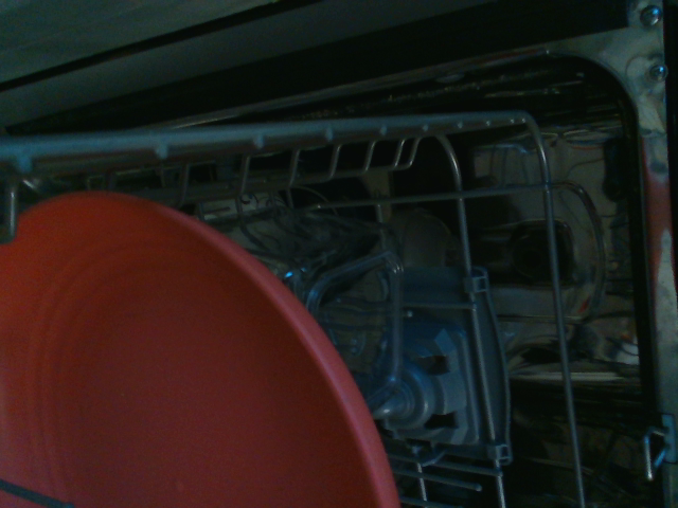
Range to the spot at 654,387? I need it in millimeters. 313 mm
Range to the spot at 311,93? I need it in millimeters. 356 mm
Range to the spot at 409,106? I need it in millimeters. 354 mm
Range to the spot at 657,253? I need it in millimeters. 298 mm
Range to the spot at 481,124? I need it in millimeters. 271 mm
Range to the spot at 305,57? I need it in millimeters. 353 mm
